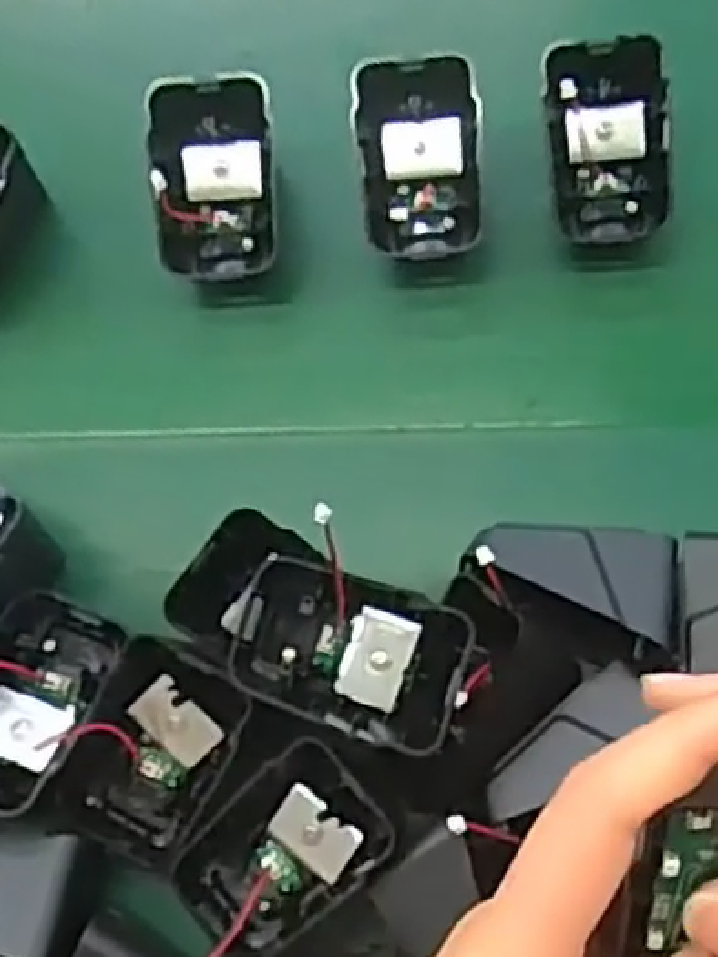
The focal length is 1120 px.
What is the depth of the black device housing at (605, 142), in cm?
40.2
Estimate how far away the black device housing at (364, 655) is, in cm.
33.6
